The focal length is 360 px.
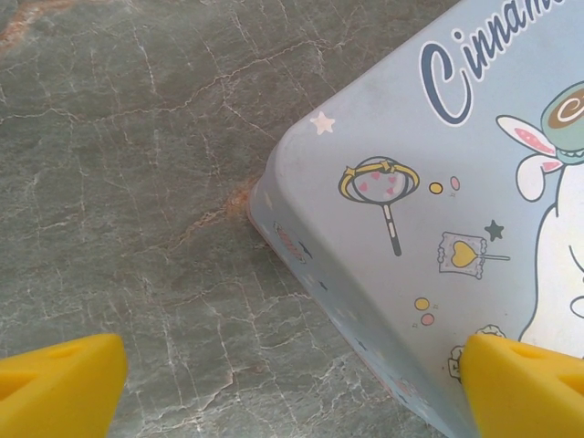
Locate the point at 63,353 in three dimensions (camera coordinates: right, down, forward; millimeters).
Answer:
(-50, 30, 79)

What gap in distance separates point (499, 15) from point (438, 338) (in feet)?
0.344

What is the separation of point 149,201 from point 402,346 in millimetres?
111

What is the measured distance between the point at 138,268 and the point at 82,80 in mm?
81

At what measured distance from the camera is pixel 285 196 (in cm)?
9.3

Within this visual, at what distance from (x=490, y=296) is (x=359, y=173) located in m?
0.050

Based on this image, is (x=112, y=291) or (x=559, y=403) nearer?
(x=559, y=403)

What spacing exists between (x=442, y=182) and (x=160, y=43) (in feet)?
0.433

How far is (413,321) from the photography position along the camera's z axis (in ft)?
0.305

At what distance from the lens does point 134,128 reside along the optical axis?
15.0cm

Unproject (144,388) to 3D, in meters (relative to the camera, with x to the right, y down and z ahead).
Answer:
(-0.057, 0.067, 0.141)

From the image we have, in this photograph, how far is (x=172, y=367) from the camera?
0.144 meters

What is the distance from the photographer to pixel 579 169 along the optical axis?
0.369 ft

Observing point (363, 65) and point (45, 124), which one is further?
point (363, 65)

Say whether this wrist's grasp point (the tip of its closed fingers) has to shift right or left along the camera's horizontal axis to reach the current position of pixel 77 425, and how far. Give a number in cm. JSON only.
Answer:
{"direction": "left", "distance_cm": 4.6}

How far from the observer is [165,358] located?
144 millimetres

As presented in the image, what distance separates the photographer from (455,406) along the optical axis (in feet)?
0.304

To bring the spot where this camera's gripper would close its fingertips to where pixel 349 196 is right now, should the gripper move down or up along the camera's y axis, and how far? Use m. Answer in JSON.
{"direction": "up", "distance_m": 0.041}

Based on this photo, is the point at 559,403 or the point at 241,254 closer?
the point at 559,403

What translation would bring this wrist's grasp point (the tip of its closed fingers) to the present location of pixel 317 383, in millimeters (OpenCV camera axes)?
(12, 38, 64)

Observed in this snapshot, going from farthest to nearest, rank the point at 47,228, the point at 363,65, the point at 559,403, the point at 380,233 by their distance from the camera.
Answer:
the point at 363,65 → the point at 47,228 → the point at 380,233 → the point at 559,403

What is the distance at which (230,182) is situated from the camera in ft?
0.517

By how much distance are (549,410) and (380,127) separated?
73mm

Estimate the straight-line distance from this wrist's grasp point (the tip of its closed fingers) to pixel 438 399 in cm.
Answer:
4.3

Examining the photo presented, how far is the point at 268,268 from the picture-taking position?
0.518 ft

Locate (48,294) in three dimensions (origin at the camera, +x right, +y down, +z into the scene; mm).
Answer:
(-92, 29, 136)

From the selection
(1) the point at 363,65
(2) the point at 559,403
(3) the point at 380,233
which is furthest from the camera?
(1) the point at 363,65
